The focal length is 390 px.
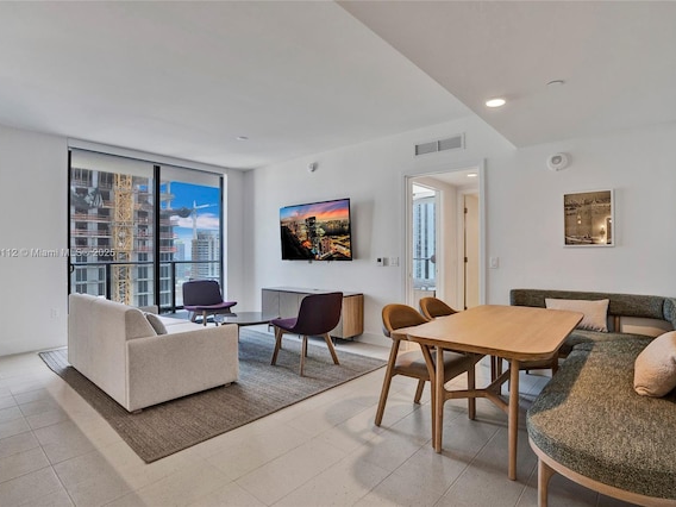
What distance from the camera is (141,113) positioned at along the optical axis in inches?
162

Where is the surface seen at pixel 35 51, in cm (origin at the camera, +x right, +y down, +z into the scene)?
(-221, -147, 286)

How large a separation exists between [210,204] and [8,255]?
112 inches

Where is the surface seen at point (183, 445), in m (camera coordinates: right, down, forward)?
(-0.96, 1.19, 2.42)

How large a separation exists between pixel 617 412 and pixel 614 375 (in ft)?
1.87

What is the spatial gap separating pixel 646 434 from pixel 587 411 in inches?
9.6

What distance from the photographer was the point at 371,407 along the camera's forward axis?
9.83 feet

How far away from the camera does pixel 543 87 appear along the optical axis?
8.32ft

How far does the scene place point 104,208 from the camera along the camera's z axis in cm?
552

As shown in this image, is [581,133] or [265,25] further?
[581,133]

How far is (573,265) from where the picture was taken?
143 inches

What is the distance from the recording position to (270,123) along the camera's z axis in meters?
4.42

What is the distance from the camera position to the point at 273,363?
4058 millimetres

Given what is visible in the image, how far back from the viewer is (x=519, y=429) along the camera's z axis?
264 centimetres

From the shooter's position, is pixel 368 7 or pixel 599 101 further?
pixel 599 101

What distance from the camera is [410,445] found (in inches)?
94.5

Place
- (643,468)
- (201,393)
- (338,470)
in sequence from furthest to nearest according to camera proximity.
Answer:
(201,393) > (338,470) > (643,468)

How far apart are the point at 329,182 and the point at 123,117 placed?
2.63 m

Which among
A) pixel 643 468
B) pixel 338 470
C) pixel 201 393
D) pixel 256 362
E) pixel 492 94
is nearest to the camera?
pixel 643 468

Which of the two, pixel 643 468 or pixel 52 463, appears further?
pixel 52 463

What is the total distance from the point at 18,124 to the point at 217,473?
15.3ft

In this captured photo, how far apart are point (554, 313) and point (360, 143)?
10.8 feet

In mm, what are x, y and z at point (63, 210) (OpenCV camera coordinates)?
(-3507, -556, 5013)
